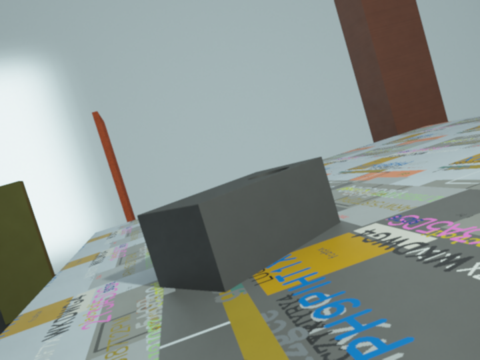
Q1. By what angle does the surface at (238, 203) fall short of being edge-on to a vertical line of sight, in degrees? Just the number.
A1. 0

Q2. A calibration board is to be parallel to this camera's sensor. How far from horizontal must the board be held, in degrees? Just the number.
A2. 86

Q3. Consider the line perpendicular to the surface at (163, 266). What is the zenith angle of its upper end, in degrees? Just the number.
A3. 90

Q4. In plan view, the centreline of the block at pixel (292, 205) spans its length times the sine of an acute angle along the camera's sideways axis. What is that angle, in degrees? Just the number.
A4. 48

